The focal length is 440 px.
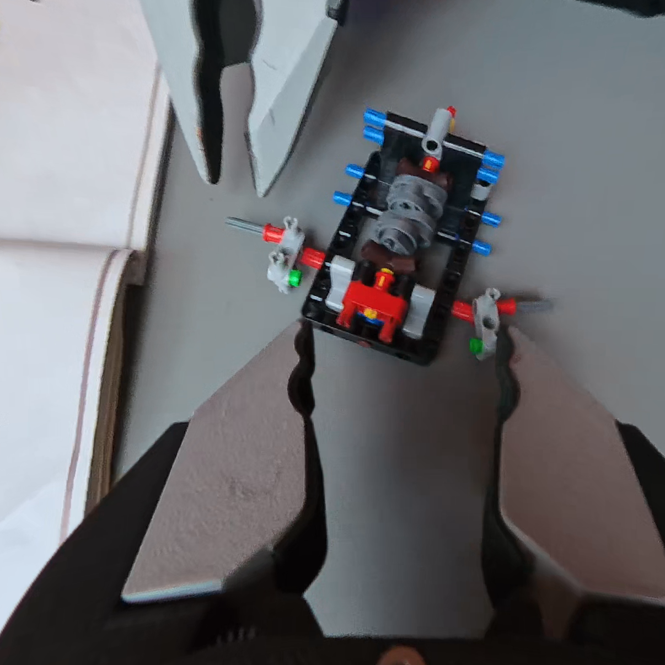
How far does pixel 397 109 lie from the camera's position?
0.225 metres

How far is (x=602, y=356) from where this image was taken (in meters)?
0.175

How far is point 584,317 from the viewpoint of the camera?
0.182 meters

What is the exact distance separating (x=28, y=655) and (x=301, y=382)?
0.063 meters

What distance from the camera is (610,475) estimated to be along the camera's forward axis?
0.070m

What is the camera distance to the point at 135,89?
0.227 meters

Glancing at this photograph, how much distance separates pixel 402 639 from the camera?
4.9 centimetres

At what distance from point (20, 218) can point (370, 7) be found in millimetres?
195

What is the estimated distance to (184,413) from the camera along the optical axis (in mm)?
180

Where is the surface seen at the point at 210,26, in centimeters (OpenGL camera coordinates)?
(-3.8, 10.3, -17.0)

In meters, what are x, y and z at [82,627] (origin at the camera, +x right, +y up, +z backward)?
(-0.032, -0.039, -0.061)

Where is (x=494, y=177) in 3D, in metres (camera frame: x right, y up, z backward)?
(0.065, 0.060, -0.170)

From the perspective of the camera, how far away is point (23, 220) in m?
0.206

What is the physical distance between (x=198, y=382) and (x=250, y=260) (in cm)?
5.6

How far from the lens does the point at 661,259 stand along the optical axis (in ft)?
0.620

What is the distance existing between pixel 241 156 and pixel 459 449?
16.1 cm
